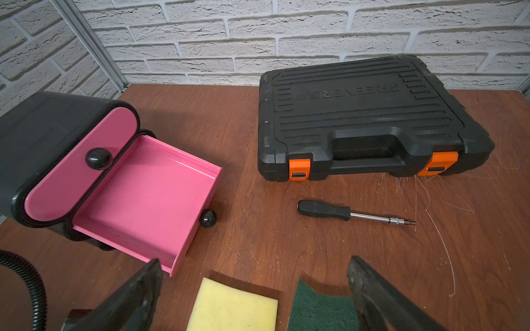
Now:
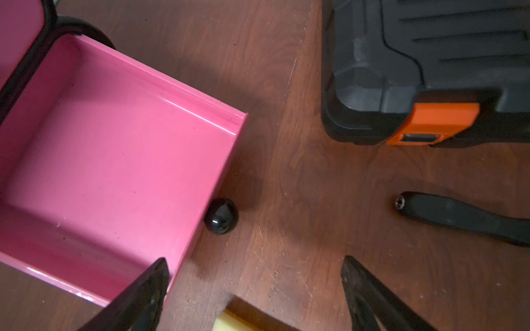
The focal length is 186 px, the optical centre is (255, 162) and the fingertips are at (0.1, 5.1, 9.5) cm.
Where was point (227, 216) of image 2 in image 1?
[211, 217]
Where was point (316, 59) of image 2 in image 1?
[259, 143]
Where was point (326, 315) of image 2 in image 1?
[265, 272]
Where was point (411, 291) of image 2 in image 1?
[307, 250]
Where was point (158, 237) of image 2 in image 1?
[170, 234]
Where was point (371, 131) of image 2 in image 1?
[277, 172]
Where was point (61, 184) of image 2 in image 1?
[120, 207]
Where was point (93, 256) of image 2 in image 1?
[134, 245]
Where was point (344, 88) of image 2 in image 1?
[261, 155]
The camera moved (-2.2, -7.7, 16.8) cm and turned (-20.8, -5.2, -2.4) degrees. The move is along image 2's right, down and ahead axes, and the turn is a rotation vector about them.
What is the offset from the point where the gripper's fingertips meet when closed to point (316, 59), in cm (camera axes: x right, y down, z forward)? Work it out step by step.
Same point in image 1: (259, 143)
Lens distortion: small
With the camera's turn undone = (259, 143) rotated by (20.8, 5.2, 2.4) degrees = (280, 69)
Disparity in x = 280 - 316 = -36 px
Pixels from centre = 280 - 255 = 25 px
Depth = (focal length * move right - pixels from centre * move ahead) / disparity = (186 * (-2.2) - 25 * 16.8) / (-36) = (-409.2 - 420) / (-36) = -829.2 / (-36) = 23.0 cm
Right of the camera ~ 7.6 cm
Down from the camera ~ -11.9 cm
From the fingertips = (right, down, depth) - fingertips = (7.6, -11.9, 23.0) - (0.1, 5.1, 9.5) = (7.5, -17.0, 13.5) cm
If I closed now, would that point be between the fingertips? no
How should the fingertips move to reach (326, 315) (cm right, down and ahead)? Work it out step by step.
Same point in image 1: (265, 272)
Lens distortion: small
With the camera's turn undone = (265, 272) rotated by (20.8, 5.2, 2.4) degrees = (277, 195)
Disparity in y = 195 - 315 = -120 px
Pixels from centre = 195 - 162 = 33 px
Depth = (focal length * move down - pixels from centre * move ahead) / disparity = (186 * (-7.7) - 33 * 16.8) / (-120) = (-1432.2 - 554.4) / (-120) = -1986.6 / (-120) = 16.6 cm
Right of the camera ~ 6.3 cm
Down from the camera ~ 12.8 cm
From the fingertips = (right, down, depth) - fingertips = (6.3, 12.8, 16.6) - (0.1, 5.1, 9.5) = (6.2, 7.7, 7.1) cm
If I closed now, would that point be between the fingertips? no
